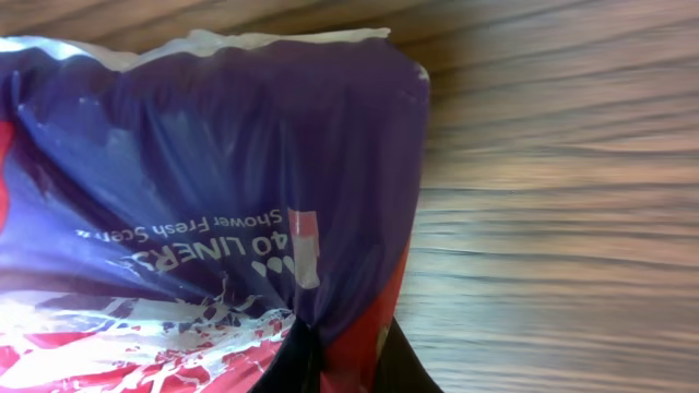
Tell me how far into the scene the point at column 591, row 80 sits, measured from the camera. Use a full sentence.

In camera coordinates, the point at column 591, row 80 has a depth of 9.0 centimeters.

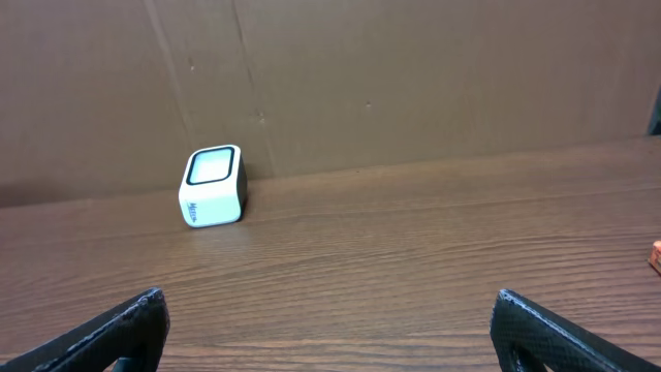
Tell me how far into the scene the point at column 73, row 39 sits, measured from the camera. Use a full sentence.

In camera coordinates, the point at column 73, row 39 has a depth of 58.5 centimeters.

